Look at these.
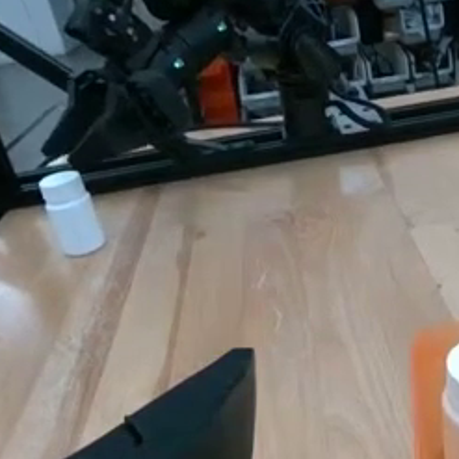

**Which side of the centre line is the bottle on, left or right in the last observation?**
left

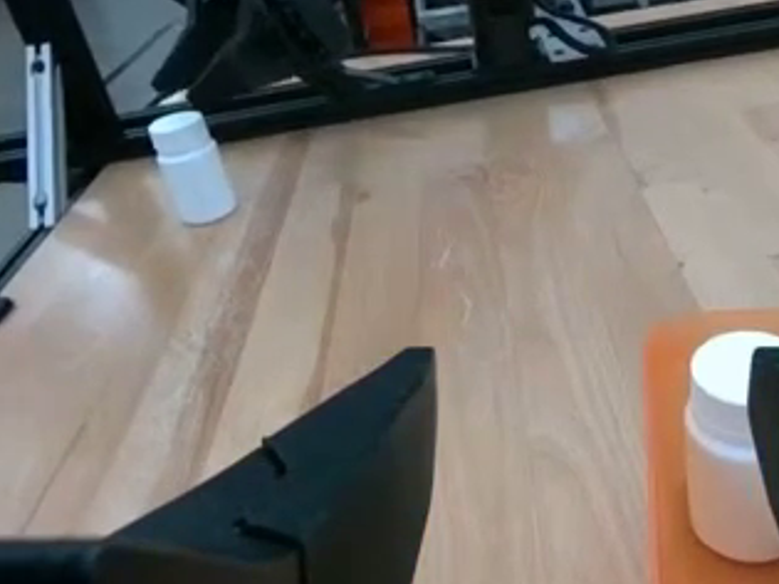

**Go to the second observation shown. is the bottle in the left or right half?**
left

